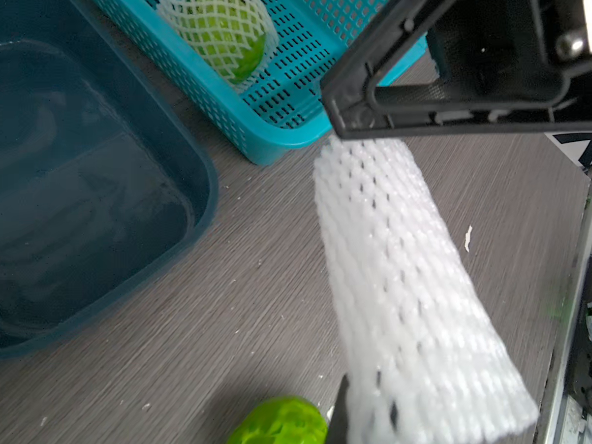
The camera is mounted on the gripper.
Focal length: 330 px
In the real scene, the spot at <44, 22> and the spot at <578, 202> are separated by 67 cm, point to point.
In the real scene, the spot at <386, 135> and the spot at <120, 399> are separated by 25 cm, point to point.
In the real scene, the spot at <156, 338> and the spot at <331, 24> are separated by 37 cm, point to point.
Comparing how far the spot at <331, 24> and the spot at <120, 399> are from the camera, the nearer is the spot at <120, 399>.
